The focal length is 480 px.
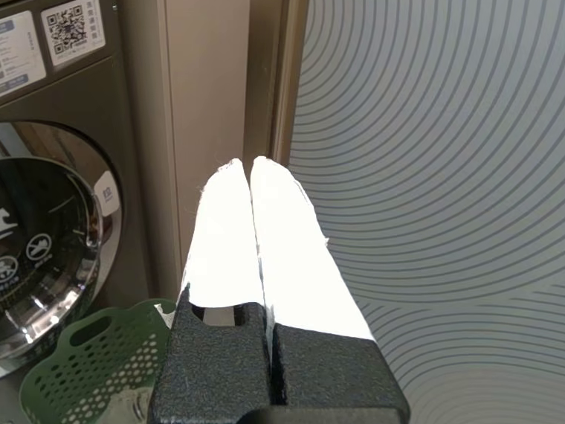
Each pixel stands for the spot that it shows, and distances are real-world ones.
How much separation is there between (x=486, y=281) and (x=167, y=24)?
0.62 meters

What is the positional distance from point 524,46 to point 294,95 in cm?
20.5

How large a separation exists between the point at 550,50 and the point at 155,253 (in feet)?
3.05

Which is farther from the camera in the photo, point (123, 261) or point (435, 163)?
point (123, 261)

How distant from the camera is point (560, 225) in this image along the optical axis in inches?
19.52

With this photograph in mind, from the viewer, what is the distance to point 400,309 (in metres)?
0.68

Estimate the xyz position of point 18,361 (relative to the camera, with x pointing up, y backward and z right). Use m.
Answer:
(-0.296, -0.896, -0.519)

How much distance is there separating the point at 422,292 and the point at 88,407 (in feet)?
2.79

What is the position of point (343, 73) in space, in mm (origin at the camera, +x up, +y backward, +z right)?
(152, -541, 64)

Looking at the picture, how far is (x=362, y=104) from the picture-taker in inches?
21.49

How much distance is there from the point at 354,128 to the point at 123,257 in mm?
660

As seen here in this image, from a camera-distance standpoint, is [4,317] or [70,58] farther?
[4,317]

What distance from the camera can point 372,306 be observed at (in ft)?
2.30

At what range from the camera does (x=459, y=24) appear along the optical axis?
0.45m

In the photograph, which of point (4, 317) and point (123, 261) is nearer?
point (4, 317)

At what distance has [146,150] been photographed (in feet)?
3.20

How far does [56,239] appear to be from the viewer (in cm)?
86.3

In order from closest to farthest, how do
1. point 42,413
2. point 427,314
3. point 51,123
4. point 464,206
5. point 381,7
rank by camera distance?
point 381,7 → point 464,206 → point 427,314 → point 51,123 → point 42,413

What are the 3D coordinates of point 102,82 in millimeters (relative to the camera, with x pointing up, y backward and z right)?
(220, -775, -303)

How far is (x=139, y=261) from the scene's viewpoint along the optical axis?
1085mm

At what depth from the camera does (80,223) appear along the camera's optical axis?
2.929 ft

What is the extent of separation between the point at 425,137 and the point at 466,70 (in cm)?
8.0

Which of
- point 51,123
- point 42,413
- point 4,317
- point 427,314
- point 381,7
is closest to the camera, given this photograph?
point 381,7
